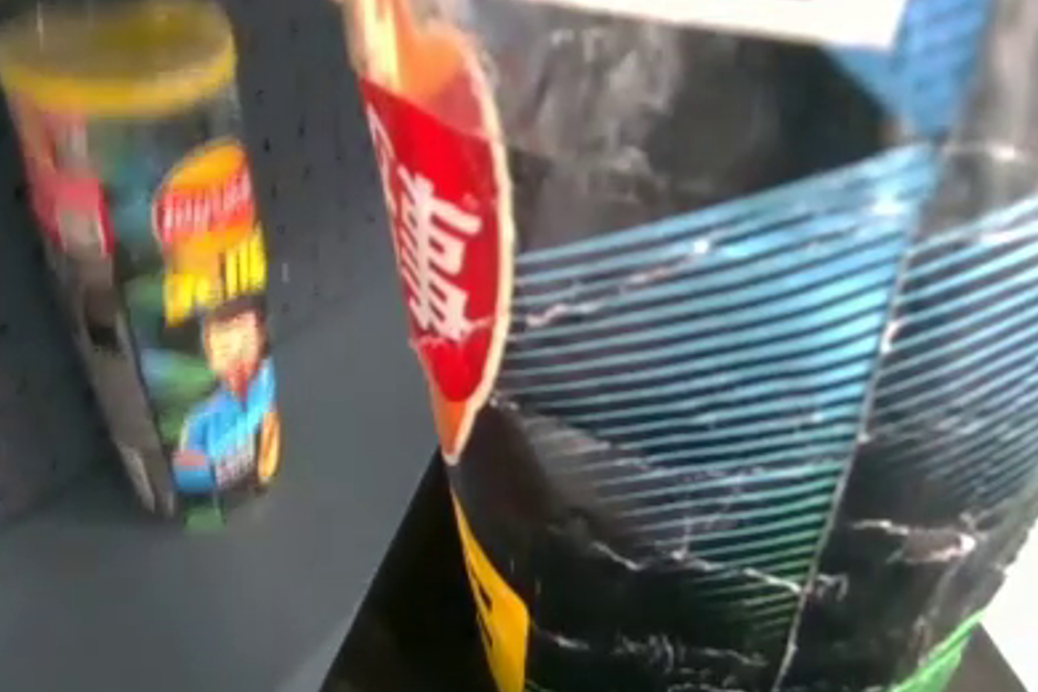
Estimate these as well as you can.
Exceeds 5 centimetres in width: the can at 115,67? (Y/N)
Y
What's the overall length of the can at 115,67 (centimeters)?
Along its longest axis, the can at 115,67 measures 20.3 centimetres.
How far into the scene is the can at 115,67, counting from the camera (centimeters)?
The photo places the can at 115,67 at a depth of 27.0 centimetres.
